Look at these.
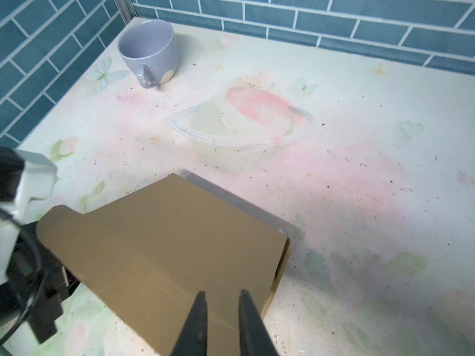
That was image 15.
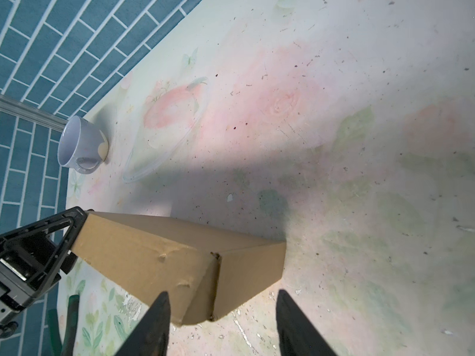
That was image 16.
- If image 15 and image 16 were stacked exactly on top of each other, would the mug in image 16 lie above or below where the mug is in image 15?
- below
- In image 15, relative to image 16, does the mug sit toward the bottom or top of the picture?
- top
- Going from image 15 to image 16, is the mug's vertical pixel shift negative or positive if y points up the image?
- negative
